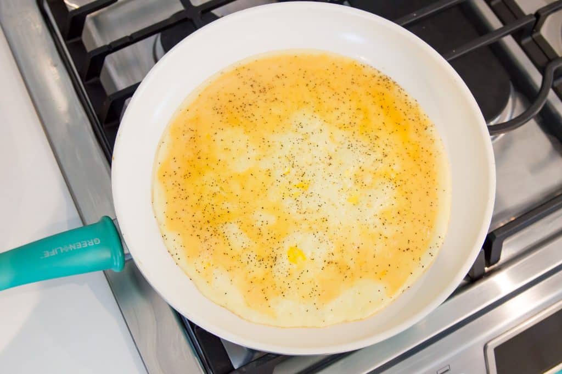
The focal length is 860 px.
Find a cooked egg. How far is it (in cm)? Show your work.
Location: (301, 190)
Edges: (155, 177), (449, 201)
Size in the image = √((449 - 155)² + (201 - 177)²) = 295 px
Real size ≈ 23.5 cm
Distance = focal length · real size / size in the image = 860 · 23.5 / 295 = 68.5 cm
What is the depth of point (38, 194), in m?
0.669
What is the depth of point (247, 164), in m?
0.689
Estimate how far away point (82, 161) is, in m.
0.679
